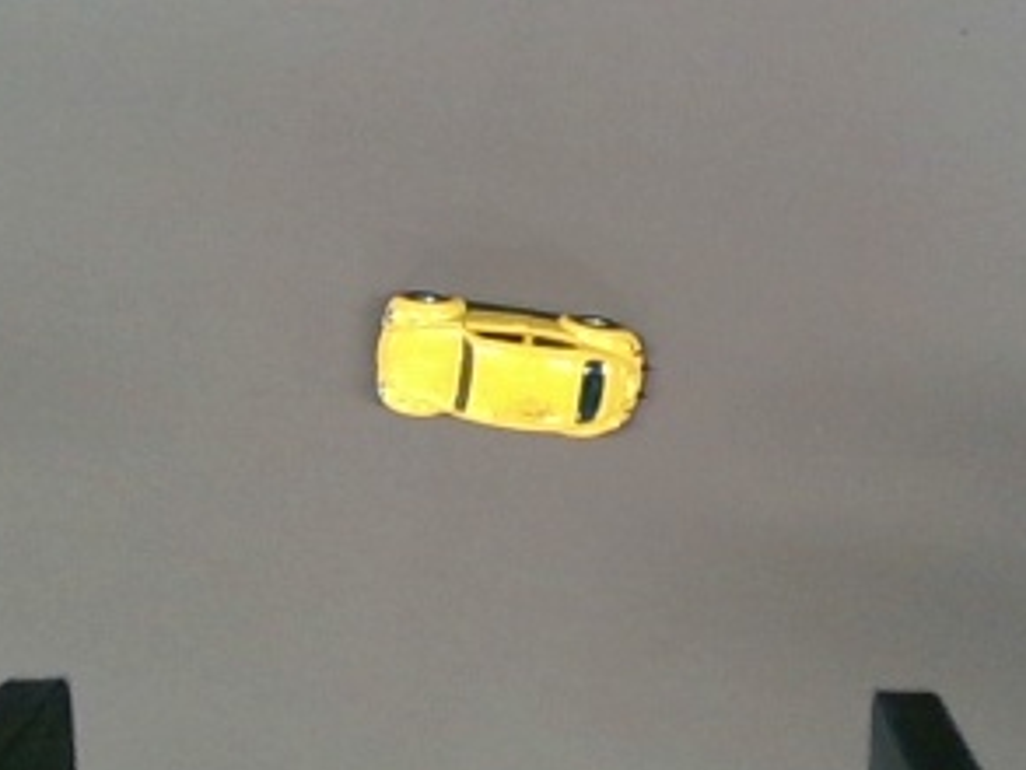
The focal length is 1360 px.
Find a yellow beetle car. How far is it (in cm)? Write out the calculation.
Position in the image: (513, 372)
Endpoints: (377, 349), (644, 388)
Apparent size = √((644 - 377)² + (388 - 349)²) = 270 px
Real size ≈ 10.7 cm
Depth = focal length · real size / apparent size = 1360 · 10.7 / 270 = 53.9 cm
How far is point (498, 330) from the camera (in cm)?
53.4
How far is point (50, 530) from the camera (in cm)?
58.2
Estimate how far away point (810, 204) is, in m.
0.544
